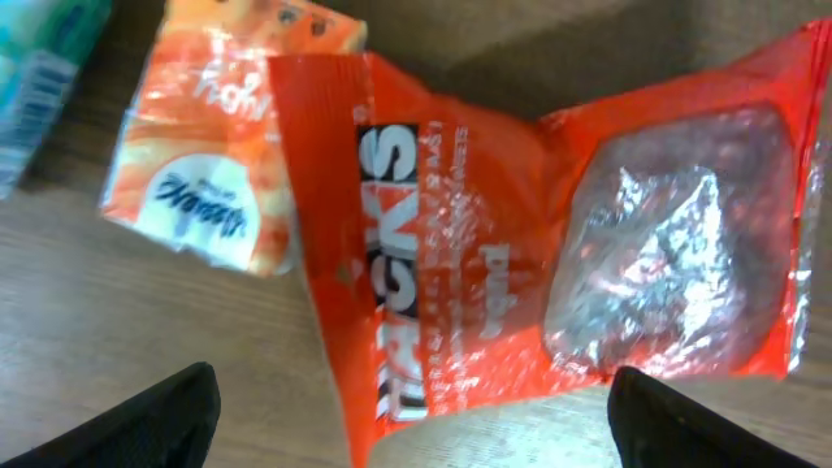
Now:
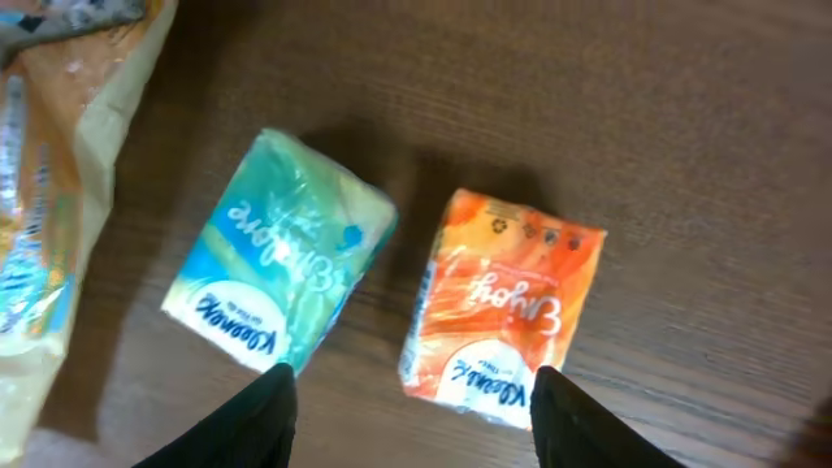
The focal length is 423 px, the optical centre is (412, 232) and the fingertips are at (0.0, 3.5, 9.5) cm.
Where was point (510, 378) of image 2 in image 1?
[232, 204]
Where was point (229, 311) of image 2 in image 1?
out of view
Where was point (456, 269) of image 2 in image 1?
[172, 51]
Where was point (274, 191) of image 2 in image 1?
out of view
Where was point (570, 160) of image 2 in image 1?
out of view
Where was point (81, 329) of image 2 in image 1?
out of view
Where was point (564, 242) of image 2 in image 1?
[306, 25]
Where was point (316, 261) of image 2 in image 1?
out of view
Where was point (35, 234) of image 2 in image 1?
out of view
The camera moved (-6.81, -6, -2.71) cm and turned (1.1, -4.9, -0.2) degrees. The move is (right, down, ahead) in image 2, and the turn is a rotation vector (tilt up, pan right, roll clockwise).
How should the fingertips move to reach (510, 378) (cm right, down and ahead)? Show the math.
Match in image 1: (232, 204)
Lens distortion: small
Without the rotation = (232, 204) rotated by (-1.1, 4.9, 0.2) degrees = (274, 212)
Shift in x = 274 - 510 = -236 px
Pixels from centre = 274 - 412 = -138 px
Depth = (focal length * move right - pixels from centre * move ahead) / shift = (423 * (-6.81) - (-138) * (-2.71)) / (-236) = (-2880.63 - 373.98) / (-236) = -3254.61 / (-236) = 13.8 cm
Right of the camera = (x - centre x) * depth / focal length = (510 - 412) * 13.8 / 423 = 3.2 cm
Down from the camera = (y - centre y) * depth / focal length = (378 - 232) * 13.8 / 423 = 4.8 cm
From the fingertips = (right, down, depth) - fingertips = (3.2, 4.8, 13.8) - (0.0, 3.5, 9.5) = (3.2, 1.3, 4.3) cm
Between the fingers? no
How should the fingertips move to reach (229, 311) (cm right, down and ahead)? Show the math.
Match in image 1: out of view, so can't triangulate
Depth by eye: about 14.2 cm
Right of the camera = (x - centre x) * depth / focal length = (229 - 412) * 14.2 / 423 = -6.1 cm
Down from the camera = (y - centre y) * depth / focal length = (311 - 232) * 14.2 / 423 = 2.7 cm
From the fingertips = (right, down, depth) - fingertips = (-6.1, 2.7, 14.2) - (0.0, 3.5, 9.5) = (-6.1, -0.8, 4.7) cm
Between the fingers? no
